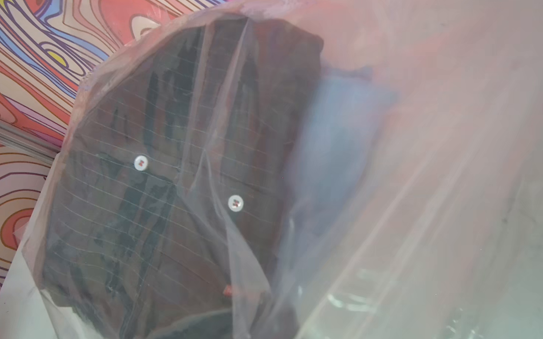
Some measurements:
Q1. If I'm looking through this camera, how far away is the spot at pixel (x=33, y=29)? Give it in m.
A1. 0.435 meters.

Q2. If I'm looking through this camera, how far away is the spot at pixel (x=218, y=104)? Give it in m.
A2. 0.196 meters.

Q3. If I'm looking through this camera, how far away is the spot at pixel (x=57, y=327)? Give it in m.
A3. 0.343 meters.

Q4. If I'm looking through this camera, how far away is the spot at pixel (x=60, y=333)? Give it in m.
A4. 0.335 meters.

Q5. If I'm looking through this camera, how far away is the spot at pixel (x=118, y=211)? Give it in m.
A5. 0.196 meters.

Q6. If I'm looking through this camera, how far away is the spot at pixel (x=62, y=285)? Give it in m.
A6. 0.203 meters.

